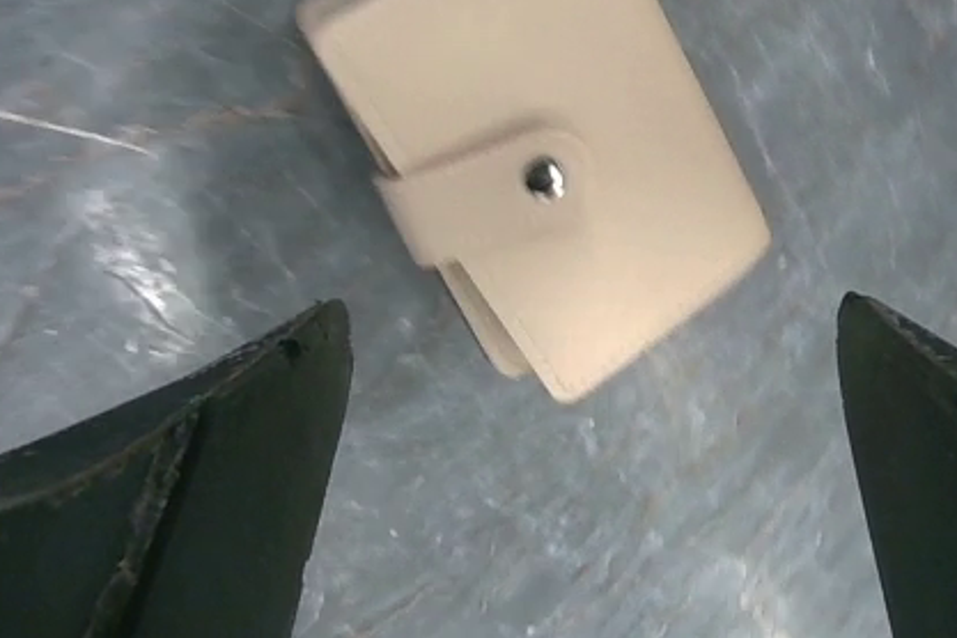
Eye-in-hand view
[INFO] fingertip-to-beige folding card holder at 506,63 lateral offset: Left: 19 millimeters
